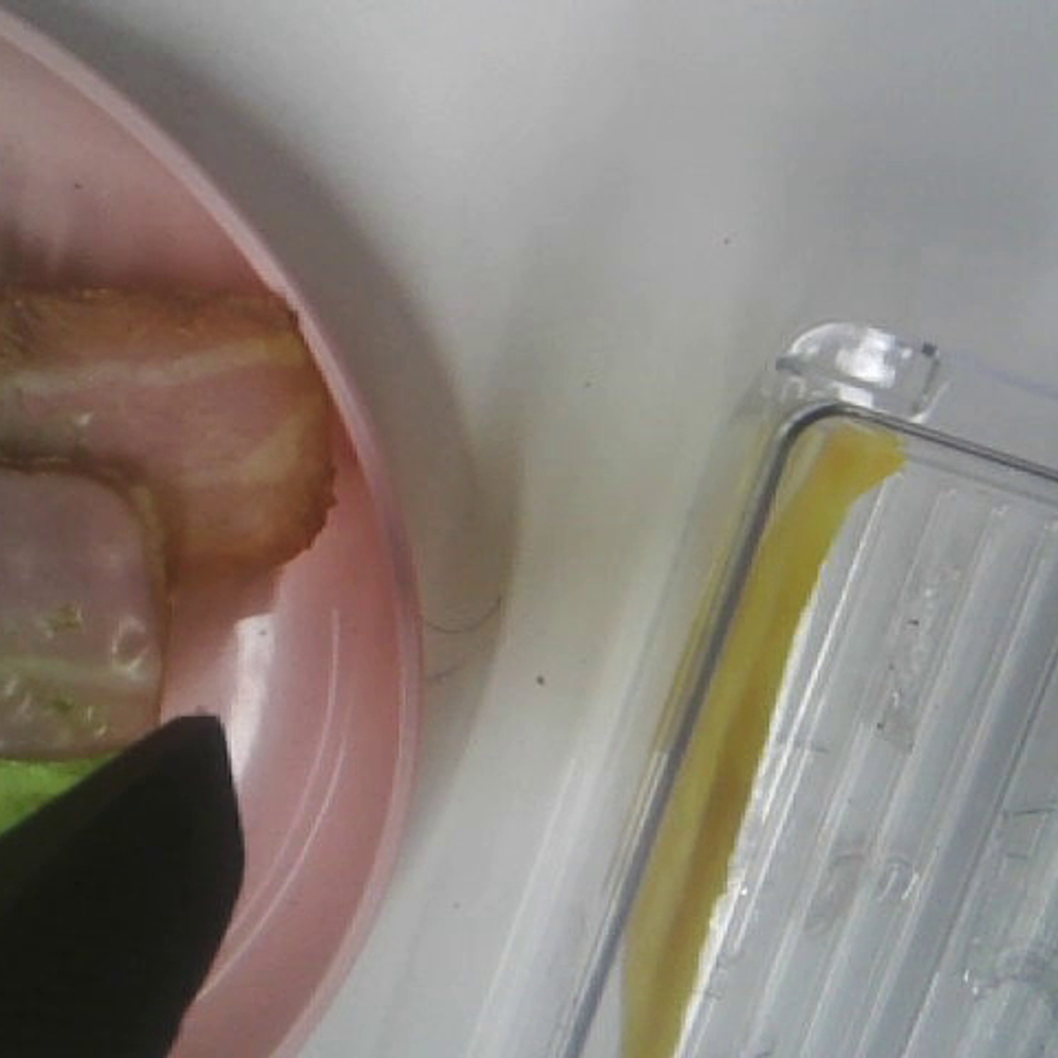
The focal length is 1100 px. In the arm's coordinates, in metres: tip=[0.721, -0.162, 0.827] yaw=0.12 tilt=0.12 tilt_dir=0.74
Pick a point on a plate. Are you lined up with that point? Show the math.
Plate: at (58, 186)
Going straight down, the gripper lands at: (586, 527)
Error right in the picture: about -0.081 m
Error up in the picture: about 0.058 m
Picture right, in the arm's axes = (cos(yaw), sin(yaw)) = (cos(0.12), sin(0.12)) = (0.993, 0.120)
Picture up, in the arm's axes = (-sin(yaw), cos(yaw)) = (-0.120, 0.993)
Move = error right * picture right + error up * picture up = -0.081 * (0.993, 0.120) + 0.058 * (-0.120, 0.993) = (-0.087, 0.048) m
New position = tip + move = (0.721, -0.162) + (-0.087, 0.048) = (0.634, -0.114) m
Distance to move = sqrt((-0.087)^2 + 0.048^2) = 0.099 m
Lined up (within 0.02 m)? 0.099 >= 0.02, so no
